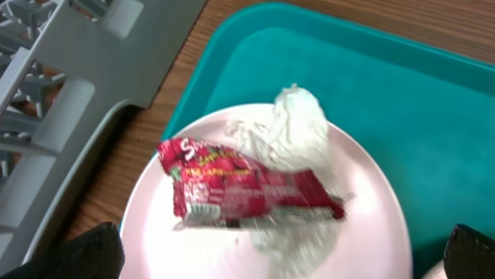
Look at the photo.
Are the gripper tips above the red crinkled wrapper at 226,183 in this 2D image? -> No.
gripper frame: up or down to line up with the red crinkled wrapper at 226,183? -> In the gripper frame, the vertical direction toward the red crinkled wrapper at 226,183 is down.
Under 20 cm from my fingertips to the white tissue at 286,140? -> Yes.
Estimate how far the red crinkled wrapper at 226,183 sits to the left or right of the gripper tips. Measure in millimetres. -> For the red crinkled wrapper at 226,183: 34 mm left.
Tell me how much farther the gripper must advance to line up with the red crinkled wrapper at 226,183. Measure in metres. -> Estimated 0.093 m.
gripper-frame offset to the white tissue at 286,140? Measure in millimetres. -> Measured from the fingertips in the gripper's frame, the white tissue at 286,140 lies 2 mm right, 39 mm down and 132 mm forward.
